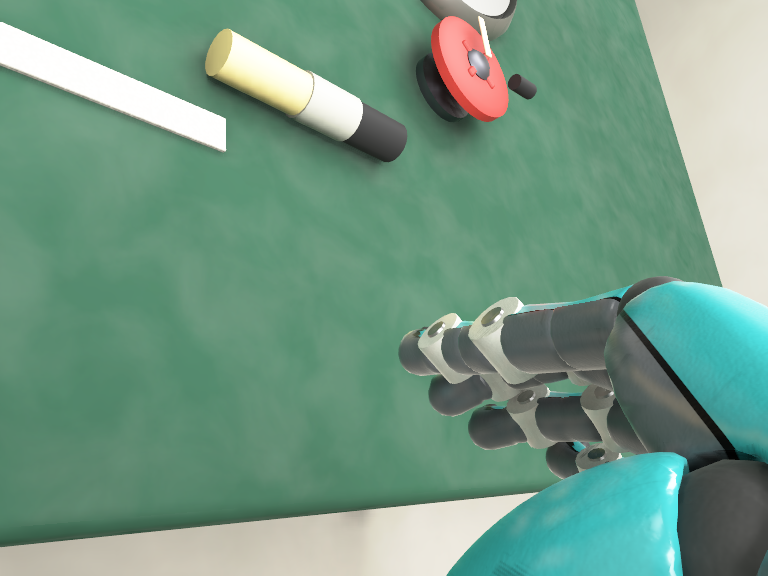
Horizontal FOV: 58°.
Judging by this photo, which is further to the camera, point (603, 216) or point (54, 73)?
point (603, 216)

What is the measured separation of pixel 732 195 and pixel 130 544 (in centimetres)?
175.3

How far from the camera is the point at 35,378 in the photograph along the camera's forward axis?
274mm

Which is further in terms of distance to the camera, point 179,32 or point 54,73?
point 179,32

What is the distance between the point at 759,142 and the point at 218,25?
189.0cm

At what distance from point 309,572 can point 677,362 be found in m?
1.274

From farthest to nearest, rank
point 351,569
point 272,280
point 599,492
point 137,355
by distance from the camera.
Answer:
point 351,569, point 272,280, point 137,355, point 599,492

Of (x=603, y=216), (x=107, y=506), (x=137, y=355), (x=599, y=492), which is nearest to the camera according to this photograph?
(x=599, y=492)

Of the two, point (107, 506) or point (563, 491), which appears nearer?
point (563, 491)

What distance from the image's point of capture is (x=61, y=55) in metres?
0.326

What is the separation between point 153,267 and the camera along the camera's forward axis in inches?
12.94

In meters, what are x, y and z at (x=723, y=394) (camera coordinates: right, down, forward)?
(0.030, 0.010, 0.062)

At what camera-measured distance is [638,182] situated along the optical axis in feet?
2.871

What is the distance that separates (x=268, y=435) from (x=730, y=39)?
6.978 ft

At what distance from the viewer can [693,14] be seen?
2.094 meters

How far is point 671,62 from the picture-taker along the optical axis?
6.954 ft

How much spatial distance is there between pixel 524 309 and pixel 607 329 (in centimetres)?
2.1

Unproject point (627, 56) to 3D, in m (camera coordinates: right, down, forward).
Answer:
(0.362, -0.344, 1.023)

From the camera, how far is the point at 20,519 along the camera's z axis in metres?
0.255

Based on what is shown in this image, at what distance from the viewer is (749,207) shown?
74.63 inches

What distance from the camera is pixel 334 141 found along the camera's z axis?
1.505ft

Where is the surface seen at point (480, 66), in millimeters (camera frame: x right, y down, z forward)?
(77, -176, 548)

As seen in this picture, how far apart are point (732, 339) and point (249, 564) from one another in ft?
3.949
